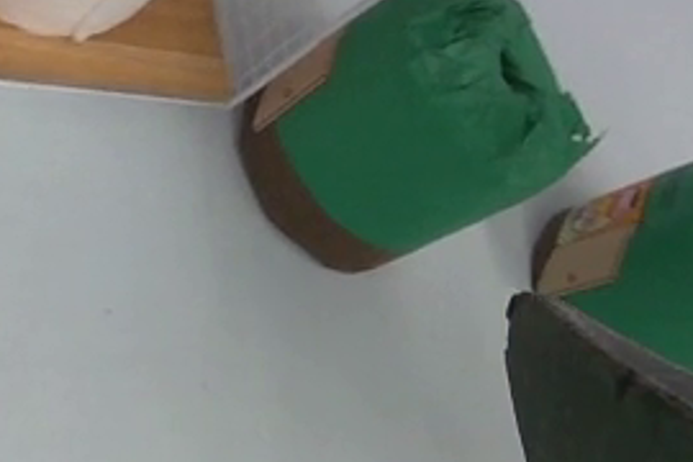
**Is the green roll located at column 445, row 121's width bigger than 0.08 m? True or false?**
true

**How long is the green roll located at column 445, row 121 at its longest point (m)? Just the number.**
0.146

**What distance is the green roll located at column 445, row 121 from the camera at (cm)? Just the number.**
40.4

